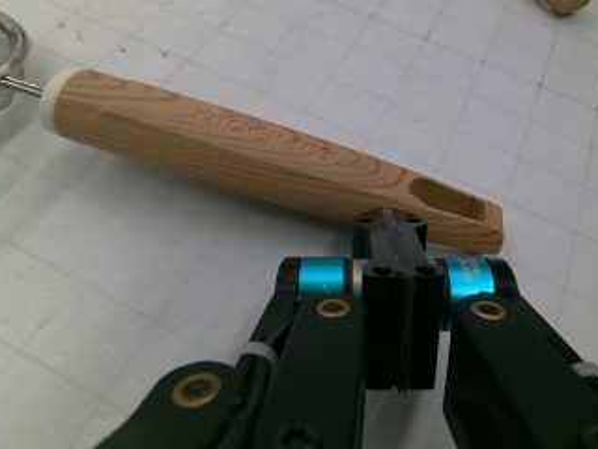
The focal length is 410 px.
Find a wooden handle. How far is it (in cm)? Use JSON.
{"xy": [217, 144], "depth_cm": 10.3}
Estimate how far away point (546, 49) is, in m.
0.167
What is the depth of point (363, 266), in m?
0.074
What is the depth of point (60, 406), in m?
0.091
